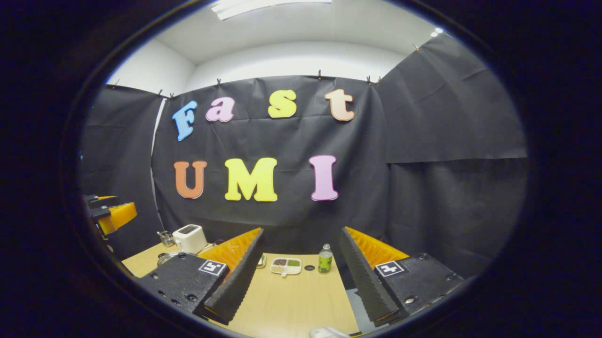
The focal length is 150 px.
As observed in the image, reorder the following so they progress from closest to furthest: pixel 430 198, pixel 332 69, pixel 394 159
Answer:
pixel 430 198, pixel 394 159, pixel 332 69

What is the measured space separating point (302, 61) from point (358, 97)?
0.65m

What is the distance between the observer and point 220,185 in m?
0.90

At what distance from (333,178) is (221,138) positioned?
0.81 m

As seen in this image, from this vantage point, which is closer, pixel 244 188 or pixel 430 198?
pixel 430 198

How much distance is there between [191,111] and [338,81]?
3.976 ft

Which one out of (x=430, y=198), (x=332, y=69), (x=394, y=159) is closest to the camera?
(x=430, y=198)

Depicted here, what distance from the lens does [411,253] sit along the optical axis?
1.906ft

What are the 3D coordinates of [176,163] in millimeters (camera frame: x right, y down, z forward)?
(-966, -83, 862)

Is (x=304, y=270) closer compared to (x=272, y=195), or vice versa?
(x=304, y=270)

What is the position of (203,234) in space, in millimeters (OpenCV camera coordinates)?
(-659, 472, 780)

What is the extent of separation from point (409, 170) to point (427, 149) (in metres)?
0.20

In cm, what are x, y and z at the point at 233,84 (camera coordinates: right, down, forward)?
(-56.2, -82.3, 94.8)

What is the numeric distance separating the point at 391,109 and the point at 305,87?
0.65m

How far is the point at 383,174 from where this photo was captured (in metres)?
0.92

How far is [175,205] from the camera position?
84.5 centimetres

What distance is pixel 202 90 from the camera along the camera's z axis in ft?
3.00

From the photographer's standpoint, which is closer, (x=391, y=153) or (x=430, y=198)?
(x=430, y=198)

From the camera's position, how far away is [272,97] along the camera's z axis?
0.96 metres

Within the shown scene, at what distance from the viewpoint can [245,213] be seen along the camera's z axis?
912 mm

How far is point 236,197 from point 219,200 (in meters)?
0.13

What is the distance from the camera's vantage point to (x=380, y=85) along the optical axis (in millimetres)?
877

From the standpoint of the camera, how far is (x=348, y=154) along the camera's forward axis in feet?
3.02
